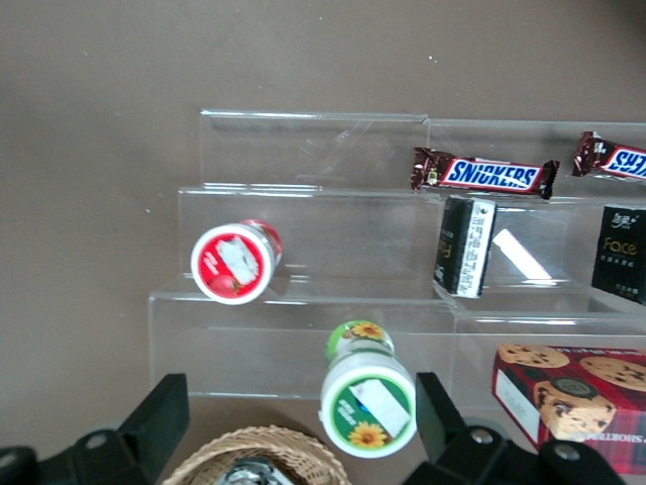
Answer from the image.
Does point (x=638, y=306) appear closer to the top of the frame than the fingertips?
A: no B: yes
B
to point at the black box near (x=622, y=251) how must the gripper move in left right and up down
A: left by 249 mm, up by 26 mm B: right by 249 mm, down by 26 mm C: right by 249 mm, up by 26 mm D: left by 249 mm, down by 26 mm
C
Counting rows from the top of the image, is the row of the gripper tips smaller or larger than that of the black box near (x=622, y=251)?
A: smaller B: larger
B
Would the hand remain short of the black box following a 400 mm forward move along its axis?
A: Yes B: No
B
